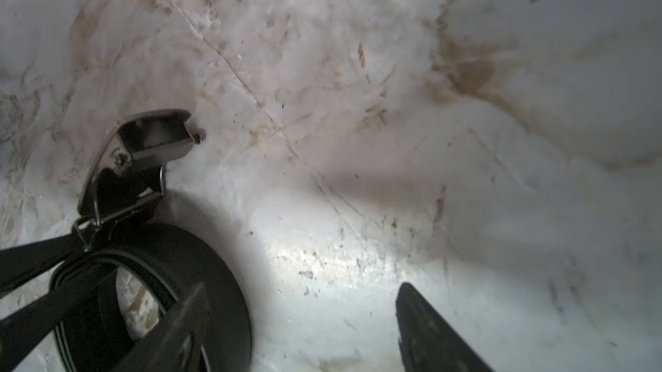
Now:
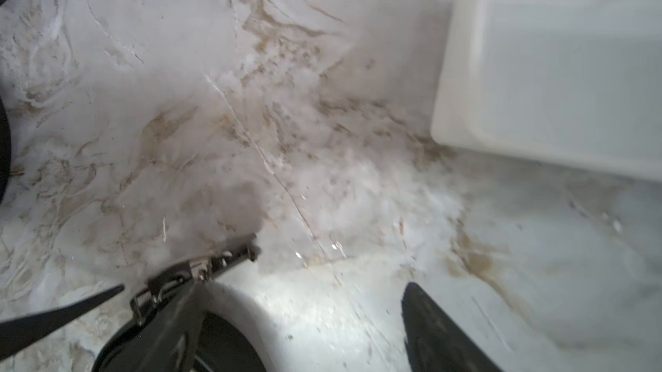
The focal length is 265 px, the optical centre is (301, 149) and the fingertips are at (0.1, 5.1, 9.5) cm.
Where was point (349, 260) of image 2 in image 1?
[302, 121]
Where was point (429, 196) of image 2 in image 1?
out of view
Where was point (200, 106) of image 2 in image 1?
out of view
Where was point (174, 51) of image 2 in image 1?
out of view
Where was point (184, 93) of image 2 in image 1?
out of view
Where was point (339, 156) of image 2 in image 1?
out of view
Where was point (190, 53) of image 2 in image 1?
out of view
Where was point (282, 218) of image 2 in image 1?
[221, 92]
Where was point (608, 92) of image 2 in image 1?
out of view
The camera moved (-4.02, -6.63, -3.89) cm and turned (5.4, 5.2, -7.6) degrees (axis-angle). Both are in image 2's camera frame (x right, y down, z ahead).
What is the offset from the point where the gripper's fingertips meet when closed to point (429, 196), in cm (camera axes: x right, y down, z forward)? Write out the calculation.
Match in image 1: out of view, so can't triangulate
Estimated depth ≈ 15.3 cm
Right of the camera ≈ 7.4 cm
Down from the camera ≈ 2.5 cm
Offset = (right, down, depth) - fingertips = (7.4, 2.5, 15.3) - (0.1, 5.1, 9.5) = (7.3, -2.6, 5.8) cm
Is that point where the fingertips would close? no
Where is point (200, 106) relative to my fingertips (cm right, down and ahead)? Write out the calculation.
Match in image 1: out of view, so can't triangulate
Estimated depth ≈ 20.1 cm
Right of the camera ≈ -7.7 cm
Down from the camera ≈ -3.1 cm
Offset = (right, down, depth) - fingertips = (-7.7, -3.1, 20.1) - (0.1, 5.1, 9.5) = (-7.8, -8.2, 10.6) cm
Is that point where the fingertips would close? no
